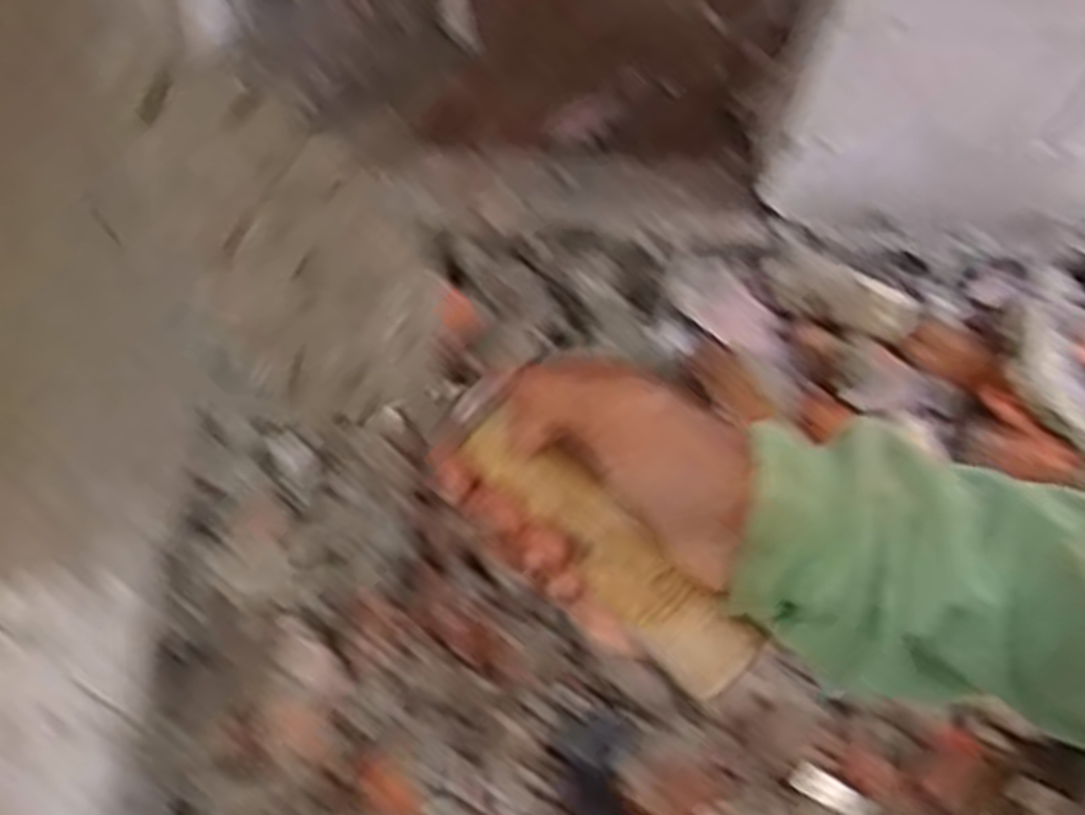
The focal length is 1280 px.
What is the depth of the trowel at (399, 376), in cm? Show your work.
Edges: (212, 278), (763, 646)
Real span ≈ 24.5 cm
Span in pixels = √((763 − 212)² + (646 − 278)²) = 663 px
Depth = focal length × real span ÷ span in pixels = 1280 × 24.5 ÷ 663 = 47.3 cm
